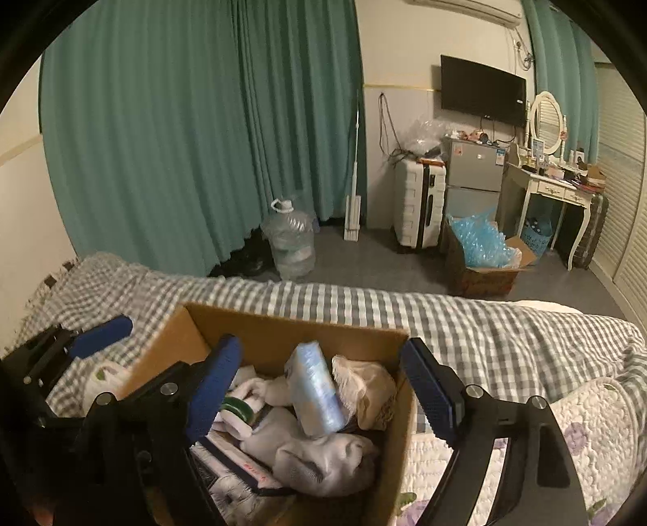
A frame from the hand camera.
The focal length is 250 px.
> Tell me: the blue tissue pack @ <316, 393> or the cardboard box @ <256, 335>, which is nearer the camera?
Between the blue tissue pack @ <316, 393> and the cardboard box @ <256, 335>, the one that comes first in depth is the blue tissue pack.
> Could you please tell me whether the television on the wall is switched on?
No, its screen is dark.
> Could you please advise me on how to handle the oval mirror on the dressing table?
Please hold it gently by its frame and avoid knocking or pressing on the glass.
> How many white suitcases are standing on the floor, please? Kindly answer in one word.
One
